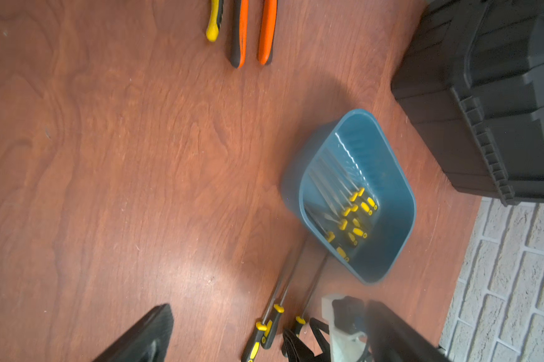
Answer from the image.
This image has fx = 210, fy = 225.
do i go right to grab the large black toolbox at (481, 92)? -> yep
How far ahead, along the approach direction, is the large black toolbox from the gripper fingers? No need to be exact. -> 261 millimeters
Robot, how far up or down in your own frame do you need to shift to line up with the large black toolbox? No need to be exact. -> up by 70 millimeters
